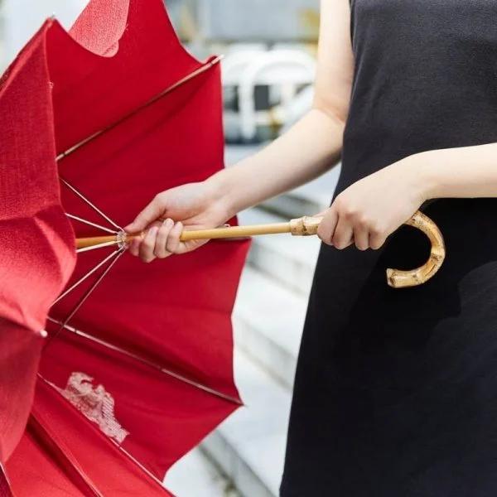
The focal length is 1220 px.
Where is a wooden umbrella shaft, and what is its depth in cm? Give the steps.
Pixel: (302, 231)
Opposite edges: (76, 241), (444, 251)
Apparent span = sqrt((444 - 76)^2 + (251 - 241)^2) = 368 px
Physical span ≈ 31.0 cm
Depth = focal length * physical span / apparent span = 1220 * 31.0 / 368 = 102.8 cm
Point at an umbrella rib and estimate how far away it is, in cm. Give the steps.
Pixel: (147, 362)
Opposite edges: (50, 319), (242, 403)
Apparent span = sqrt((242 - 50)^2 + (403 - 319)^2) = 210 px
Physical span ≈ 22.5 cm
Depth = focal length * physical span / apparent span = 1220 * 22.5 / 210 = 130.7 cm
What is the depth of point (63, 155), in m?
1.122
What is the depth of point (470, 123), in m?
1.029
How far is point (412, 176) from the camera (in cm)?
99.8
